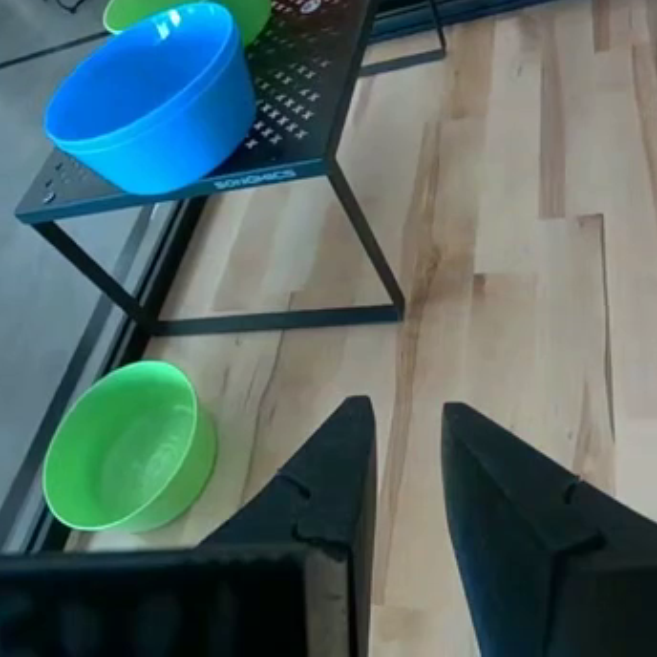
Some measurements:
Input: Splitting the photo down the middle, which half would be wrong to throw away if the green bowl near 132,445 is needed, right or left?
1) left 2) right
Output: 1
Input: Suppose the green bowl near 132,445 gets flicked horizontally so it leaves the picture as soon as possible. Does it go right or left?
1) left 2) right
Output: 1
